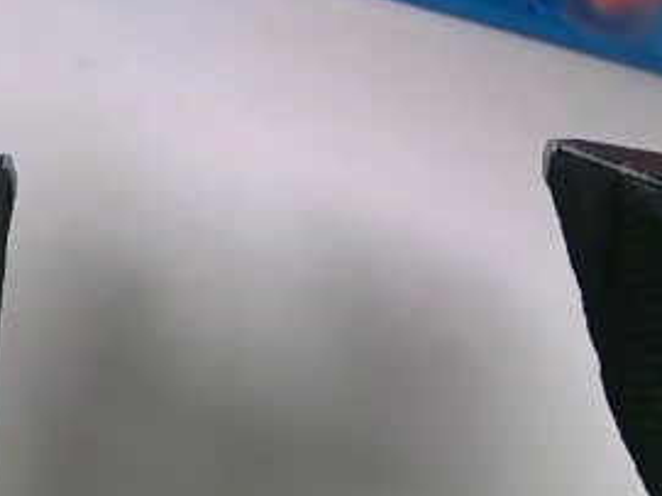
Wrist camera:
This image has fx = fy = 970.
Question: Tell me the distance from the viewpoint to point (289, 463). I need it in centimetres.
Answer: Somewhere near 15.8 cm.

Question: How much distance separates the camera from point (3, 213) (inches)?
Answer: That's 3.9 in.

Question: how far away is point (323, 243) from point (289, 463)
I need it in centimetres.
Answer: Around 4.5 cm.

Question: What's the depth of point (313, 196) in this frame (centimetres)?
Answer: Somewhere near 19.4 cm.

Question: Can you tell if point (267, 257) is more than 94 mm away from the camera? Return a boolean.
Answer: True

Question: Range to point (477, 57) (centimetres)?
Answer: Depth: 23.7 cm.

